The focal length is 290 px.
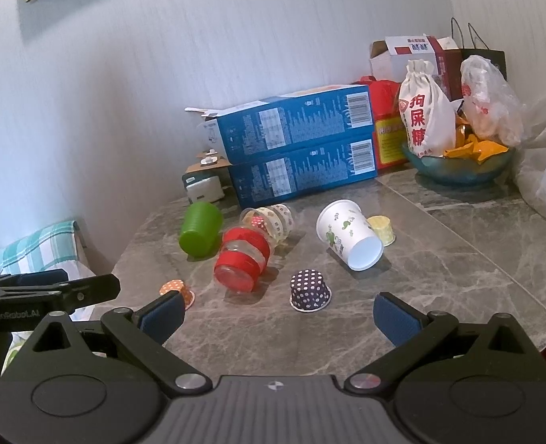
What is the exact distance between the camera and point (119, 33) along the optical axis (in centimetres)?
62.1

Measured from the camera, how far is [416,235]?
390mm

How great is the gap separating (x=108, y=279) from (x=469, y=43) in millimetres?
1088

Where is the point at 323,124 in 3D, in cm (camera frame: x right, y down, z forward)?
(9.7, -19.1, 55.6)

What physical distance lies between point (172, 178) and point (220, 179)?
0.174 m

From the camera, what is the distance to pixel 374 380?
56 millimetres

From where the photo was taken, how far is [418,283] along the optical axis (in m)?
0.308

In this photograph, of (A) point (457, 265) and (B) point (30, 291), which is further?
(A) point (457, 265)

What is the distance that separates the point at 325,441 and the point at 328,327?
0.267 meters

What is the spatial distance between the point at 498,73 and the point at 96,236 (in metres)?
1.120

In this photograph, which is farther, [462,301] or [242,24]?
[242,24]

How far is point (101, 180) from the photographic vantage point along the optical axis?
2.563 feet

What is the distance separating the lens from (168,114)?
74.1 centimetres

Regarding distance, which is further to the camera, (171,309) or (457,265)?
(457,265)

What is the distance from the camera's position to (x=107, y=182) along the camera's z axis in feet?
2.578

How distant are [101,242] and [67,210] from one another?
159 mm

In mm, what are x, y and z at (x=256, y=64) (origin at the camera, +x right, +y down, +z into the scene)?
(-45, -422, 721)

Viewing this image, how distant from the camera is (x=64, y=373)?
0.048 meters

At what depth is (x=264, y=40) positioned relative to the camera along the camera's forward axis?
0.694 metres

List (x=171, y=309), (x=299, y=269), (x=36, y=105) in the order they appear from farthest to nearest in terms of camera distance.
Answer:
(x=36, y=105) → (x=299, y=269) → (x=171, y=309)

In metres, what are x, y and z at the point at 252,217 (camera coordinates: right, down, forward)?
(-0.031, -0.007, 0.446)

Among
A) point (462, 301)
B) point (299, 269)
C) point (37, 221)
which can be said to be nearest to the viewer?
point (462, 301)

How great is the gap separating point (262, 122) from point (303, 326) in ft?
1.260
